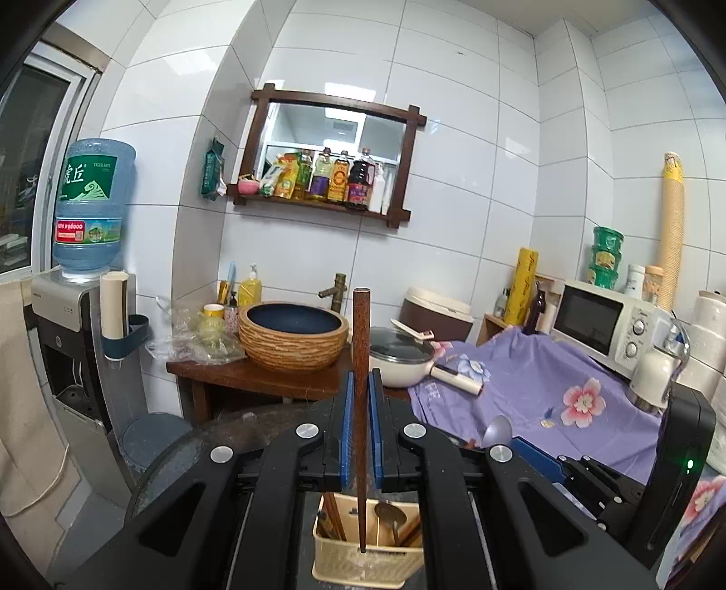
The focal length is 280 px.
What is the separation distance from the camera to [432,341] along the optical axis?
3.410 ft

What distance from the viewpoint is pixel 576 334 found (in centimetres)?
81.0

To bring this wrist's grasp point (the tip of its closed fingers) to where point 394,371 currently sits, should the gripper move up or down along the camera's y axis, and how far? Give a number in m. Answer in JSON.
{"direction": "down", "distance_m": 0.166}

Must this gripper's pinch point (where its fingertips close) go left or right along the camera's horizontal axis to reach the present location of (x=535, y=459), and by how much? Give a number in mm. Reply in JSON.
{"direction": "right", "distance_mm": 130}

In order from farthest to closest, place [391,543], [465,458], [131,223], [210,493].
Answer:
[131,223] → [391,543] → [465,458] → [210,493]

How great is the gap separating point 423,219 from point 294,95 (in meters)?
0.811

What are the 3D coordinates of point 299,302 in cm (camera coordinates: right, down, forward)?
(-27.3, -1.2, 118.9)

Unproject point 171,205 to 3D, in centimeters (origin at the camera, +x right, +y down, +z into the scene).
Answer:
(-58.1, -30.2, 66.0)

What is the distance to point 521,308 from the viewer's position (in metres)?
1.115

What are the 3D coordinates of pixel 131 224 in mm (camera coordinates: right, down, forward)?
(-753, -262, 647)

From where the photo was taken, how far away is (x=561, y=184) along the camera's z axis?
1.004 metres

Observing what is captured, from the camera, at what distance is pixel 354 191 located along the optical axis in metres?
0.994

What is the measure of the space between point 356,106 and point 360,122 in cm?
8.2

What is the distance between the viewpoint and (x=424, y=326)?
102.3 cm

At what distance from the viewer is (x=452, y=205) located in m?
1.170

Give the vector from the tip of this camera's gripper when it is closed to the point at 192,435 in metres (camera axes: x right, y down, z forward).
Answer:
(-0.368, 0.248, 0.342)

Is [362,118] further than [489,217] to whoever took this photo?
No

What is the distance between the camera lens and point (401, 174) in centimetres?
108.4

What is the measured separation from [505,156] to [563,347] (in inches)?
37.97

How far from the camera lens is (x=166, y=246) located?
2.256 ft

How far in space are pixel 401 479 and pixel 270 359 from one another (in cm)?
79.9

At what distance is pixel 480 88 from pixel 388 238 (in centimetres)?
99.5

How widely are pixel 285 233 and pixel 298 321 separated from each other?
37.7cm

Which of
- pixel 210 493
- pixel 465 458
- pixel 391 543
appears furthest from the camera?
pixel 391 543

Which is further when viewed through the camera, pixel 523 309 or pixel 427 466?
pixel 523 309

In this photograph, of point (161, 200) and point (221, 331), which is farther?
point (221, 331)

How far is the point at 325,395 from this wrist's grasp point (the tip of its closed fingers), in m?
0.701
